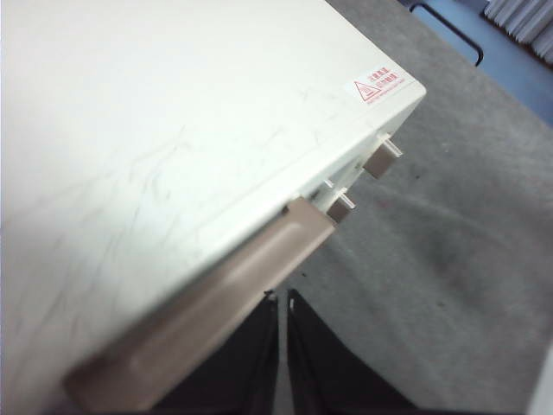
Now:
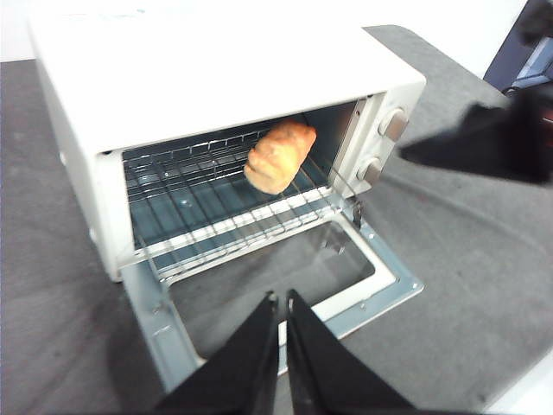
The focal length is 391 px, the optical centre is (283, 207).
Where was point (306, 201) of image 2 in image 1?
[254, 260]
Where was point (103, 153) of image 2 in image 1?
out of view
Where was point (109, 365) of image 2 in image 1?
out of view
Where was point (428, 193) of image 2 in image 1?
[387, 193]
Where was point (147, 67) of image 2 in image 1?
out of view
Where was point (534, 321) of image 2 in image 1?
[518, 345]
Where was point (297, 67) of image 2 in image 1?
[238, 108]
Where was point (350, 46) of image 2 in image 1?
[308, 37]
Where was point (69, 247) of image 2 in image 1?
out of view
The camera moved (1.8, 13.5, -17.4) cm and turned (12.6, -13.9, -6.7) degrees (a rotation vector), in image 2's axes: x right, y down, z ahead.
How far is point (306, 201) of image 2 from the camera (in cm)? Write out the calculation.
In image 1: (254, 260)
Lens distortion: small
With the camera's turn undone = (254, 260) rotated by (-12.6, 13.9, 6.7) degrees = (339, 355)
Disparity in y = 355 - 201 = 154 px
Pixels from centre = 355 - 207 = 148 px
Depth = (focal length * move down - pixels from centre * move ahead) / disparity = (391 * 13.5 - 148 * (-17.4)) / 154 = (5278.5 - (-2575.2)) / 154 = 7853.7 / 154 = 51.0 cm
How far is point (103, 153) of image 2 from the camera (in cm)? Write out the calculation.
In image 1: out of view, so can't triangulate
Estimated depth ~ 27.6 cm
